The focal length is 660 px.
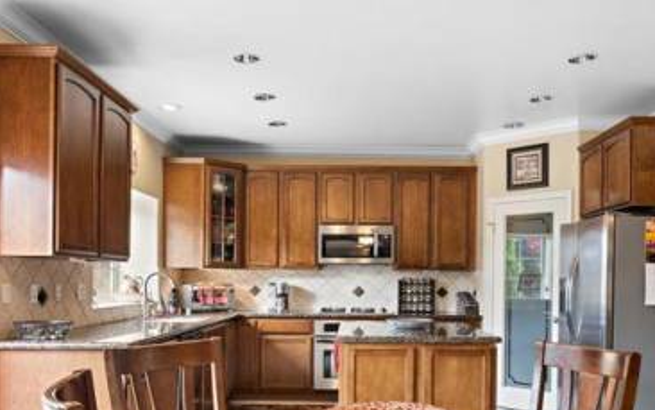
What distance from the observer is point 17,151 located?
338 cm

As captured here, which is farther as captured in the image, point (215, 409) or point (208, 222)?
point (208, 222)

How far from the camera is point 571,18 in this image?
3.44 meters

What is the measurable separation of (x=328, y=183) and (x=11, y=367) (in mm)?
3850

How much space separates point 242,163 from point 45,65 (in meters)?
3.36

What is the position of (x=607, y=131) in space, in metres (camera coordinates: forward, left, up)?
(4.87, -2.10, 0.54)

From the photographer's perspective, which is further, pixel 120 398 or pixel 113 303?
pixel 113 303

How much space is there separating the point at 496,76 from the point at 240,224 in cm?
315

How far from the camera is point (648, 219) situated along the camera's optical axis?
432 centimetres

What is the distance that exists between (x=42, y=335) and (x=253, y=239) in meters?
3.31

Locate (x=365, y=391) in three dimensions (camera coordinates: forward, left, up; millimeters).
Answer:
(3994, -246, -1166)

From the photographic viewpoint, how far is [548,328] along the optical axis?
543 centimetres

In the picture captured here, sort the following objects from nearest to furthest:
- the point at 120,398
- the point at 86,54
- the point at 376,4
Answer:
the point at 120,398 < the point at 376,4 < the point at 86,54

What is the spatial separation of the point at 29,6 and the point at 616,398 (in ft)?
10.7

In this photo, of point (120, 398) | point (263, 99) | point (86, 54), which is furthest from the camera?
point (263, 99)

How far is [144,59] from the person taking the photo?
4297 millimetres

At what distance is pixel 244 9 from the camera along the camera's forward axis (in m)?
3.48

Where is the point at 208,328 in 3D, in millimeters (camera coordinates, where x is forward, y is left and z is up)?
(5165, 922, -984)

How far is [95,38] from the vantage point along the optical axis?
3.96m

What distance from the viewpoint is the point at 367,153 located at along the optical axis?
687 cm

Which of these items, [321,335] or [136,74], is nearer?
[136,74]

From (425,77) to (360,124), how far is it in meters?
1.41

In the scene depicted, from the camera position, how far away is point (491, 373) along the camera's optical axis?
3958 millimetres
